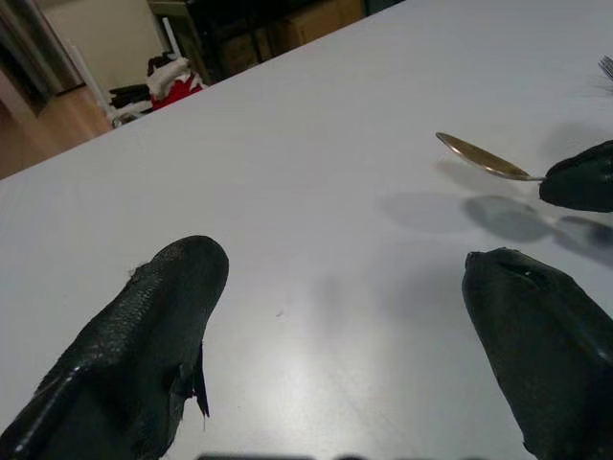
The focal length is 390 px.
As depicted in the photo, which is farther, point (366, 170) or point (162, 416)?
point (366, 170)

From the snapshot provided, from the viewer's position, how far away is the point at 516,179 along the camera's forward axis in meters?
0.246

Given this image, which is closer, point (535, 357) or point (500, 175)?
point (535, 357)

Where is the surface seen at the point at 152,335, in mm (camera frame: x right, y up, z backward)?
(-26, -18, -66)

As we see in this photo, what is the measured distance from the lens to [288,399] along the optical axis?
183mm

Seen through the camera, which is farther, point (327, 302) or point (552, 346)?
point (327, 302)

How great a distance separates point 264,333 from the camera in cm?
21.5

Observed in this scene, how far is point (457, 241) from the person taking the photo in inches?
9.23

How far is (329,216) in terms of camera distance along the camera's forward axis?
28.0 centimetres

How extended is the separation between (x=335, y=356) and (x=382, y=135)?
0.219 meters

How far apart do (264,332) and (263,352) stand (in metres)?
0.013

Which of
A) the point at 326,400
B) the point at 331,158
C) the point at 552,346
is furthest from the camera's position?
the point at 331,158

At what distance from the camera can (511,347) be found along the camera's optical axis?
3.19 inches

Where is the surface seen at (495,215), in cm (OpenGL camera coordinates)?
(11.7, 1.0, -24.4)

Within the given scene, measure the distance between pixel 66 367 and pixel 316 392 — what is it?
14.1cm

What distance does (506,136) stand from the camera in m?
0.302

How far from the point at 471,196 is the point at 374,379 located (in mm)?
144

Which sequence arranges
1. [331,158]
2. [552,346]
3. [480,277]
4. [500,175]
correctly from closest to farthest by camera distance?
[552,346]
[480,277]
[500,175]
[331,158]

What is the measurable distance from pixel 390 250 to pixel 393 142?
13.0cm

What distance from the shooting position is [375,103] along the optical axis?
0.402 m

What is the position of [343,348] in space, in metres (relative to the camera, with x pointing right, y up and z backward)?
(0.017, -0.059, -0.197)

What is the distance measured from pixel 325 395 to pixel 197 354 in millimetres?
112

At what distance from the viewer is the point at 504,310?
83 millimetres
